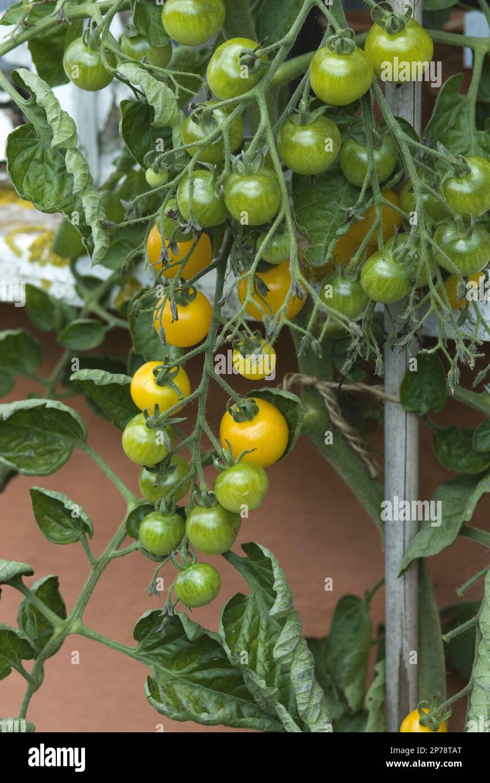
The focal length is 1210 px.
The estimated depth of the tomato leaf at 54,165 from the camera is 19.2 in.
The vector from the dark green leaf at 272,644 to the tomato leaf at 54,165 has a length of 8.7 in.
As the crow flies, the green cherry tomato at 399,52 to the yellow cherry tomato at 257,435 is 6.3 in.
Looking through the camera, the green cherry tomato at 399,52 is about 18.2 in away.
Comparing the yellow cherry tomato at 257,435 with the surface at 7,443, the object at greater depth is the surface at 7,443.
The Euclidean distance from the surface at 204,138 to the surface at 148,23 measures 3.0 in.
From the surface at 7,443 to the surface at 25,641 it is 3.7 in.
